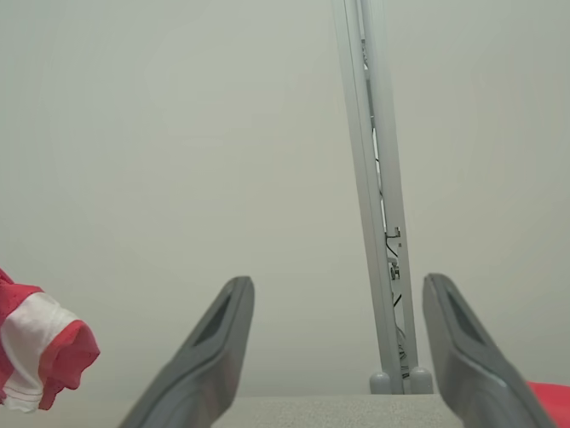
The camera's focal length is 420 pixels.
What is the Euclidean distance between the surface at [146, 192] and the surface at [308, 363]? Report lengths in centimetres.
42.9 cm
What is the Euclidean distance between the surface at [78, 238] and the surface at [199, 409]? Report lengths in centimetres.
87.0 cm
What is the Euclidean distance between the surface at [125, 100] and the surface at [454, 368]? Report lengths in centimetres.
79.4 cm
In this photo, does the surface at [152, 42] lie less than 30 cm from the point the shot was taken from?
no
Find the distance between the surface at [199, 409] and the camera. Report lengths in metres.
0.073 m
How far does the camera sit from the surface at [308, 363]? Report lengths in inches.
29.9 in
